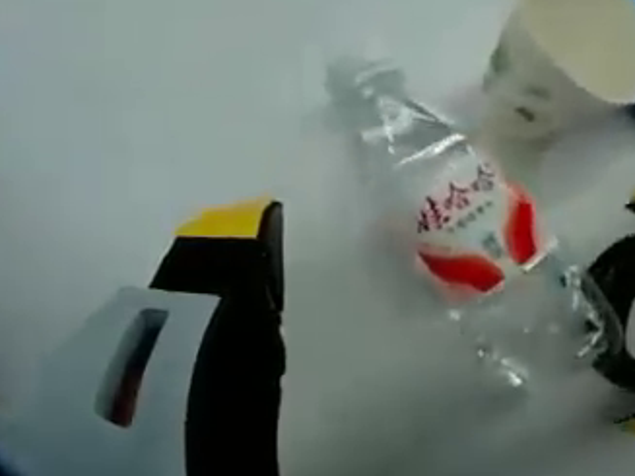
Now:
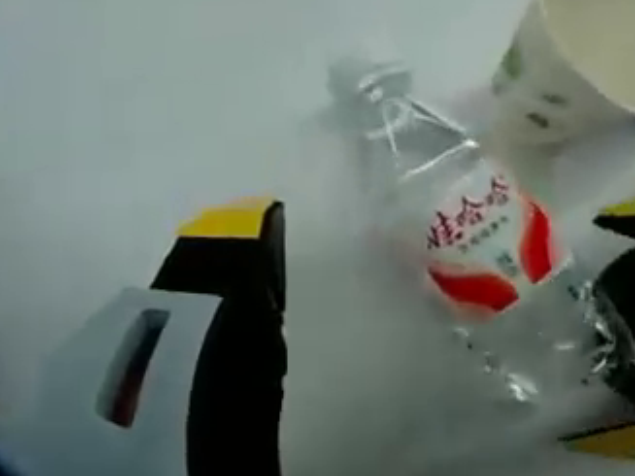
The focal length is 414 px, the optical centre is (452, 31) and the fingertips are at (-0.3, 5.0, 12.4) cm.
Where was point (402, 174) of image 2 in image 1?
[395, 163]
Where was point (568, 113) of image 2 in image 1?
[551, 106]
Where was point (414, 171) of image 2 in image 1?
[405, 161]
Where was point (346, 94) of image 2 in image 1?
[343, 92]
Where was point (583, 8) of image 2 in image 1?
[562, 7]
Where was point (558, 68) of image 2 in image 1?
[541, 65]
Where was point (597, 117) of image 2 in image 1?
[582, 111]
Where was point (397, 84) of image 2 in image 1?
[389, 81]
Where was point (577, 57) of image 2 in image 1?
[558, 53]
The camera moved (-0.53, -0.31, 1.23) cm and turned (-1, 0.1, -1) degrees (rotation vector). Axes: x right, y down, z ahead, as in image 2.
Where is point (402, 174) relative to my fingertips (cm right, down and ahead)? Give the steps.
In image 1: (395, 163)
Lens distortion: small
Corrected for the turn = (395, 163) rotated by (1, -0.1, 1) degrees = (392, 154)
Shift in y = 154 - 174 = -20 px
Pixels from centre = 154 - 31 = 123 px
Depth = (focal length · move down - pixels from centre · move ahead) / shift = (414 · (-0.31) - 123 · 1.23) / (-20) = (-128.34 - 151.29) / (-20) = -279.63 / (-20) = 14.0 cm
Right of the camera ≈ -1.8 cm
Down from the camera ≈ 5.0 cm
From the fingertips = (right, down, depth) - fingertips = (-1.8, 5.0, 14.0) - (-0.3, 5.0, 12.4) = (-1.5, 0.0, 1.6) cm
Would closing now pinch that exact spot? maybe
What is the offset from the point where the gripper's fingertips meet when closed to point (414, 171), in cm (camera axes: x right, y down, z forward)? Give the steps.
In image 1: (405, 161)
Lens distortion: small
Corrected for the turn = (405, 161) rotated by (1, -0.1, 1) degrees = (402, 152)
Shift in y = 152 - 171 = -19 px
Pixels from centre = 152 - 31 = 121 px
Depth = (focal length · move down - pixels from centre · move ahead) / shift = (414 · (-0.31) - 121 · 1.23) / (-19) = (-128.34 - 148.83) / (-19) = -277.17 / (-19) = 14.6 cm
Right of the camera ≈ -1.4 cm
Down from the camera ≈ 5.2 cm
From the fingertips = (right, down, depth) - fingertips = (-1.4, 5.2, 14.6) - (-0.3, 5.0, 12.4) = (-1.1, 0.2, 2.2) cm
Would closing now pinch that exact spot? no
